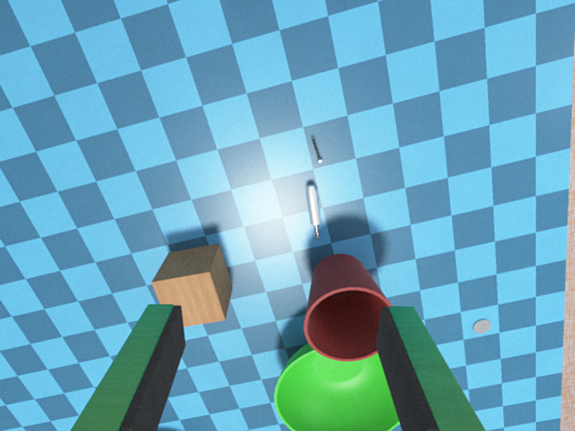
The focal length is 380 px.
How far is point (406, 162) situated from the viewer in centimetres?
36.9

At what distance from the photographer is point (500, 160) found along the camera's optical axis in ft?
1.209

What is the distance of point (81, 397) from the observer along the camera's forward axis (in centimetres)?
49.4

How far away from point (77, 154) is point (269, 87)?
0.196m

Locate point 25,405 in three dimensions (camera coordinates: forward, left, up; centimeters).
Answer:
(50.0, 34.4, -25.0)

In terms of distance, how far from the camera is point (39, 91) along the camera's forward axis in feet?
1.122

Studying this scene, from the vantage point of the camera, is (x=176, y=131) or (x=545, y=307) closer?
(x=176, y=131)

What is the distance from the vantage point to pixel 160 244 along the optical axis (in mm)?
404

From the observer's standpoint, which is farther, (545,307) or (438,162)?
(545,307)

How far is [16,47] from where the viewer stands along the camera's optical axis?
0.328m

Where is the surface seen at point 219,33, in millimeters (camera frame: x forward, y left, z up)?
(323, 58, 155)

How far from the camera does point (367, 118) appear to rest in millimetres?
352

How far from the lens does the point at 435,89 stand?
1.122 feet

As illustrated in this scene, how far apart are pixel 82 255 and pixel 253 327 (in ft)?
0.672

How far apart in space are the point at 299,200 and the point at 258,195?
4.1 cm

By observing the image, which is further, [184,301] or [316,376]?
[316,376]

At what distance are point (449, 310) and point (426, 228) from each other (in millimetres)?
113

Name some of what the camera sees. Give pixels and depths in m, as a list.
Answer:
- coin (481, 326): 0.446 m
- bolt (316, 150): 0.360 m
- plug (313, 207): 0.376 m
- block (196, 284): 0.358 m
- bowl (334, 394): 0.479 m
- cup (343, 312): 0.411 m
